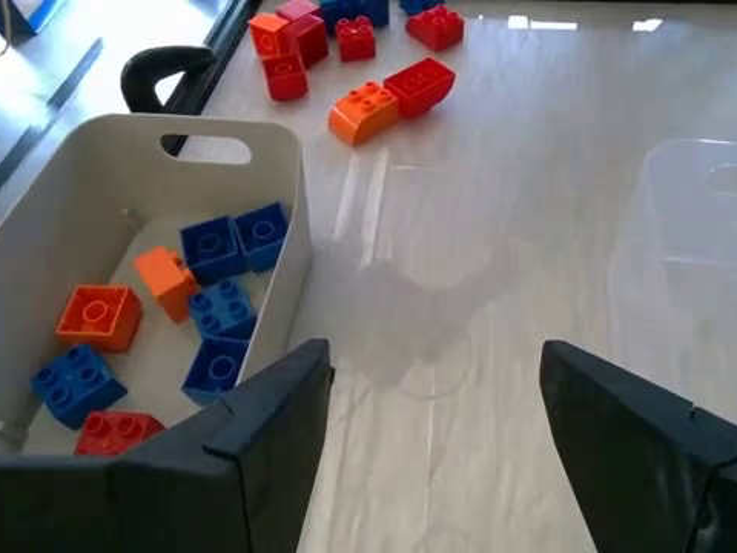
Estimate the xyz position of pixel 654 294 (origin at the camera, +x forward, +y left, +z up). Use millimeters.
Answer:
(289, -169, -10)

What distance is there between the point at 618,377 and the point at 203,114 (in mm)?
409

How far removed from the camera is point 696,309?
28.2 cm

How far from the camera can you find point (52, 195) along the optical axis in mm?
272

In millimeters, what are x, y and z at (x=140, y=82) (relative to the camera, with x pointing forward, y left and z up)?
(410, 187, 159)

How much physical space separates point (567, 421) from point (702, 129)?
37.1 cm

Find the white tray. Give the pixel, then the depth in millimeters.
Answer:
(235, 131), 279 millimeters

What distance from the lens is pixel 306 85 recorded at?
0.415m

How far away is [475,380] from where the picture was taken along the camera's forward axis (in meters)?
0.268

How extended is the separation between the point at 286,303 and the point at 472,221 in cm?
13.8

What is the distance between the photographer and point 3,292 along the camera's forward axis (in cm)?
24.7

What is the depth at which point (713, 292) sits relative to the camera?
28.7 cm

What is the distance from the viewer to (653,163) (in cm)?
25.0

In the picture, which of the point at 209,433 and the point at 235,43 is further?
the point at 235,43

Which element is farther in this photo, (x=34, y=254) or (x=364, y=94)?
(x=364, y=94)

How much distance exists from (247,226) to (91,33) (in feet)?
8.181

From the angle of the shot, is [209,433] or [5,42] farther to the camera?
[5,42]

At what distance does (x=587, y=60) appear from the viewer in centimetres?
42.1
